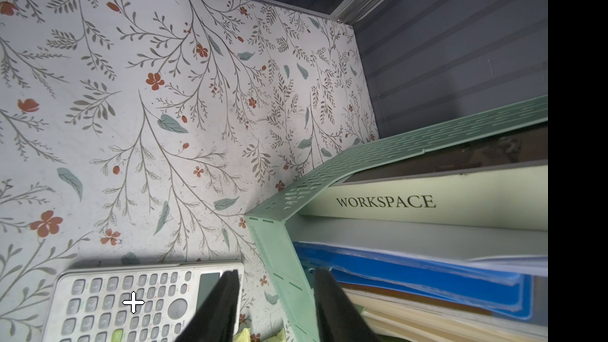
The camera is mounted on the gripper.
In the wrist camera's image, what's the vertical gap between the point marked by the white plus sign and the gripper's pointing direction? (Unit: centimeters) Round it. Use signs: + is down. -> 10
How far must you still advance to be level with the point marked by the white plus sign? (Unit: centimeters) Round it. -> 5
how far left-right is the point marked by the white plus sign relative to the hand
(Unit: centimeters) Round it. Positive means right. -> -13
